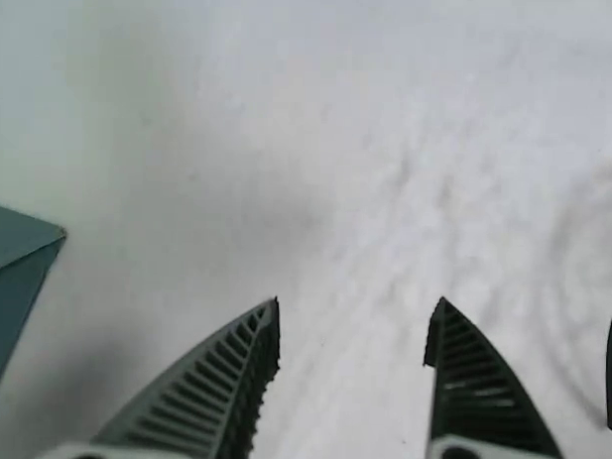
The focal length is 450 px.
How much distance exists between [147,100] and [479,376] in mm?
193

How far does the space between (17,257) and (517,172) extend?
0.214 meters

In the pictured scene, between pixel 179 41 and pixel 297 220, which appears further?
pixel 179 41

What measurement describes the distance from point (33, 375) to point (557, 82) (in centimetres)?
26.9

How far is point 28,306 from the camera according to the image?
196 mm

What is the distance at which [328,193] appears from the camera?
0.204 m

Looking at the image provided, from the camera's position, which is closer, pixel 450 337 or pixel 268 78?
pixel 450 337

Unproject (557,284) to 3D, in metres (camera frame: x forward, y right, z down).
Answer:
(0.189, 0.106, 0.023)

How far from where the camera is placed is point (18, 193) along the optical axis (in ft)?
0.691

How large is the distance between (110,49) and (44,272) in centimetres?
11.5

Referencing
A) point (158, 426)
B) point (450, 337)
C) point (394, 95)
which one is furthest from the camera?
point (394, 95)

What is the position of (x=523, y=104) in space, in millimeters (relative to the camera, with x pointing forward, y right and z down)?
(209, 101, -58)

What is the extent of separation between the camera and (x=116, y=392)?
187mm

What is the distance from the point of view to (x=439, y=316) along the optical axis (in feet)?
0.386

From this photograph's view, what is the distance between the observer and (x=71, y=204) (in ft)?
0.683

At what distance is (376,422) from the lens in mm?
180

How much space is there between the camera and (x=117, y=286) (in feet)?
0.650

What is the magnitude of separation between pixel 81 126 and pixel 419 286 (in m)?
0.175

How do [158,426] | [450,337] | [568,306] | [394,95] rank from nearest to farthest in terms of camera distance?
[158,426] → [450,337] → [568,306] → [394,95]

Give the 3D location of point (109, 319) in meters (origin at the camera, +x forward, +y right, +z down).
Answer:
(0.195, -0.085, 0.039)

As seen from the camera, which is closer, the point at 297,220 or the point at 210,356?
the point at 210,356

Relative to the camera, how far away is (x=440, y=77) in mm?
215
